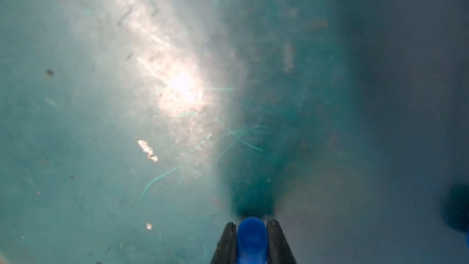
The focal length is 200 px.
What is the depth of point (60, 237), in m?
0.11
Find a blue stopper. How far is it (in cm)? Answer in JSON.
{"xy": [251, 230], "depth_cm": 8.7}
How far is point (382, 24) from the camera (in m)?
0.07
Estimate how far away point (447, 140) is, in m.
0.08
